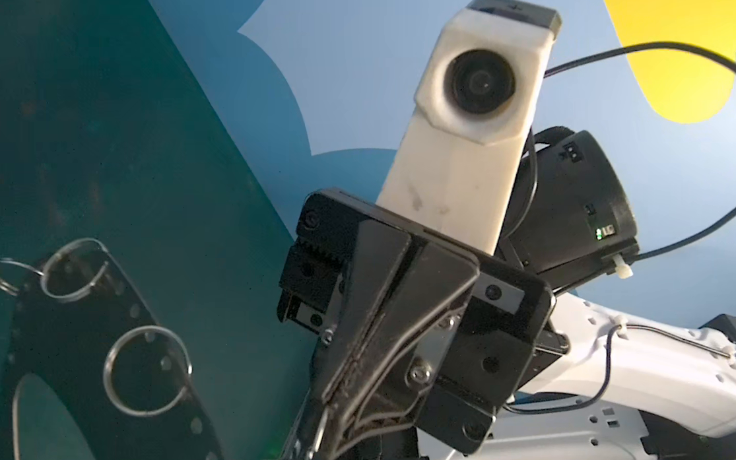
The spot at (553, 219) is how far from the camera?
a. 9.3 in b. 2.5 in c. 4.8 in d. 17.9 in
a
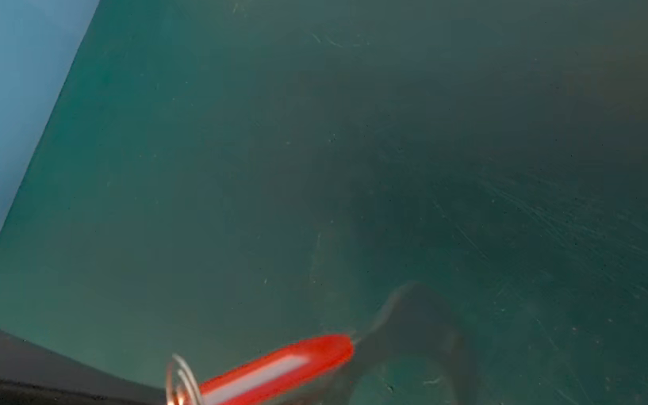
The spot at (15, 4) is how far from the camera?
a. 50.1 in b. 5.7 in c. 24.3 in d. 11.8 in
c
